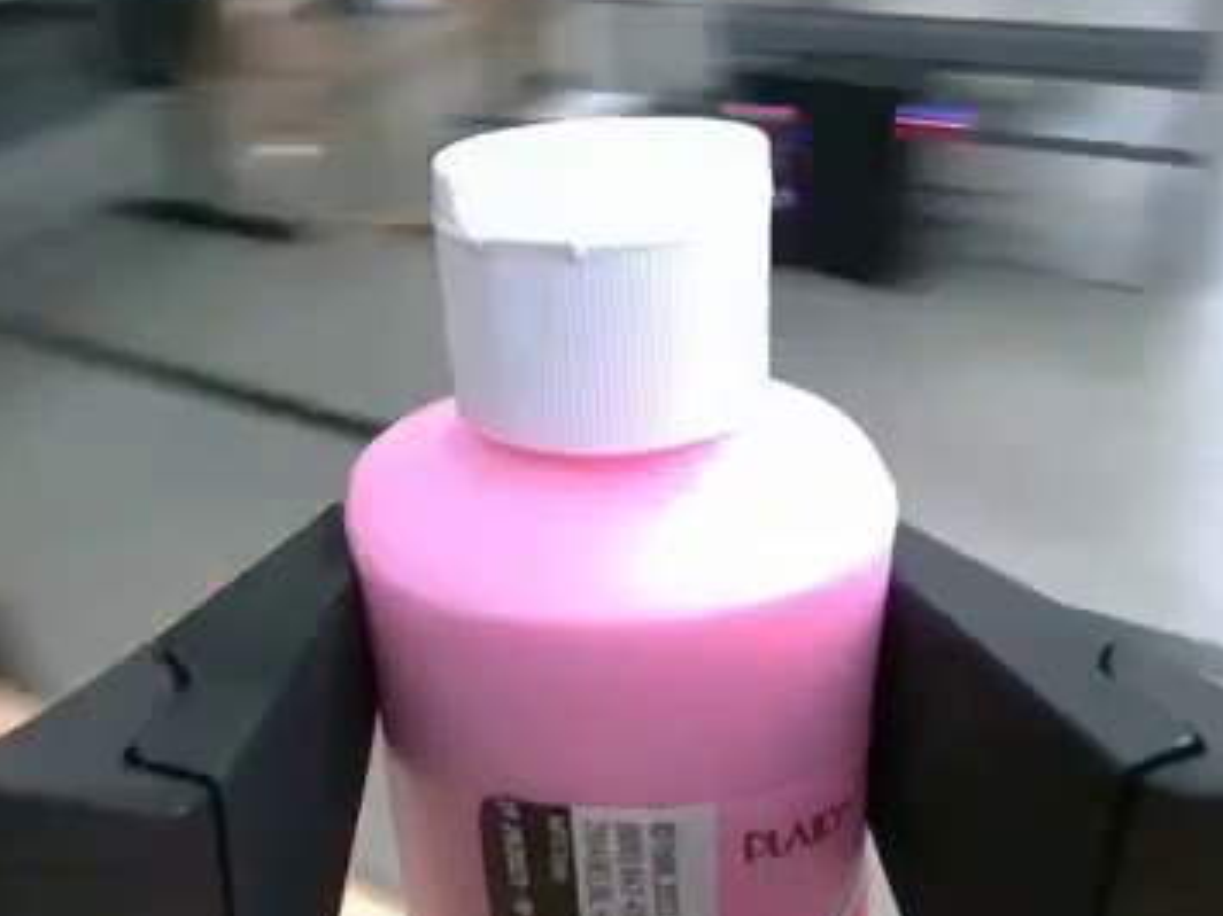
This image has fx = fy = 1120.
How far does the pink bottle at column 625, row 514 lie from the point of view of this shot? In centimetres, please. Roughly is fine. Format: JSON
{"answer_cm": 8}

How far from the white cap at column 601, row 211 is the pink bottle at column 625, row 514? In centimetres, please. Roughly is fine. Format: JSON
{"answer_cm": 2}

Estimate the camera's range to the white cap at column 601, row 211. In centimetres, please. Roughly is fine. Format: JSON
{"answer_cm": 8}

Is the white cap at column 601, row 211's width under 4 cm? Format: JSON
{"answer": true}

